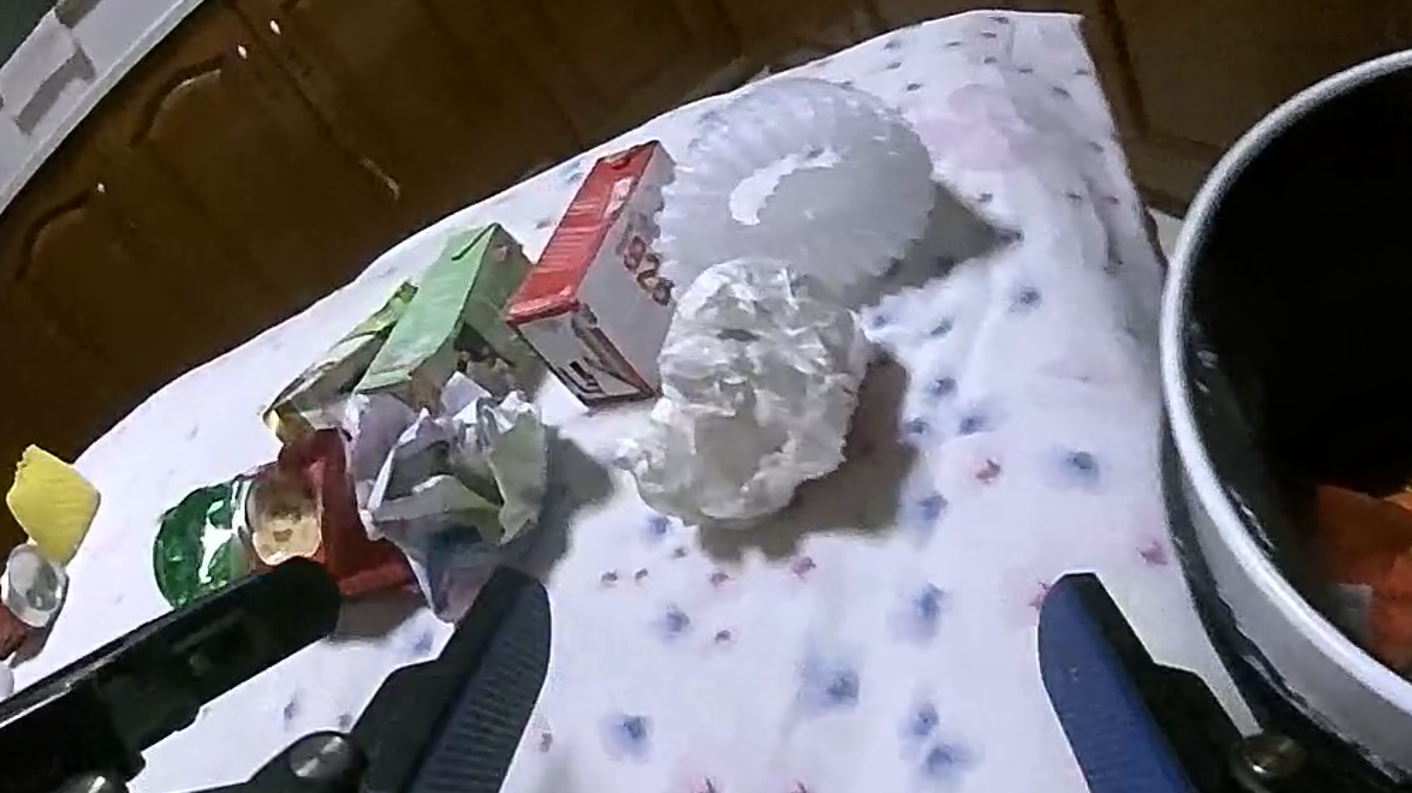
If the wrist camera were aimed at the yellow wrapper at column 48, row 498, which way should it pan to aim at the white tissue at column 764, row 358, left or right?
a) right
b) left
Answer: a
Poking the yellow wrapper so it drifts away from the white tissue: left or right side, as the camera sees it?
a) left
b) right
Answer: b
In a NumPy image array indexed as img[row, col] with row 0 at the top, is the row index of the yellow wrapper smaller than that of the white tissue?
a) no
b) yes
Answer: a
